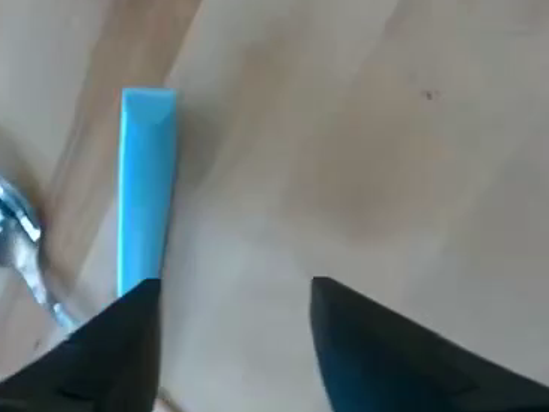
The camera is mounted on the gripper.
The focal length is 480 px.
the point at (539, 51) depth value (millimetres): 121
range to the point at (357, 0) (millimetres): 119
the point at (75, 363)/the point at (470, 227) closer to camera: point at (75, 363)
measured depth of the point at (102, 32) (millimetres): 122
